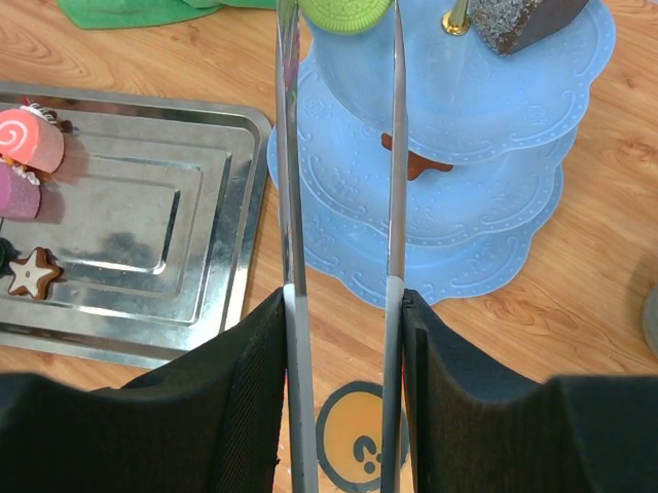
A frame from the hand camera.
[request] To shove the star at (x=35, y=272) toward the middle of the image, which side of it do you press on, right or left?
[reply] left
[request] Nudging the star sideways with fingers on its right side in the camera's view: toward the gripper or away from the gripper?
[reply] away from the gripper
[request] Is the strip of image to the left of the tray at (x=144, y=225) wider than the strip to its right?
[reply] no
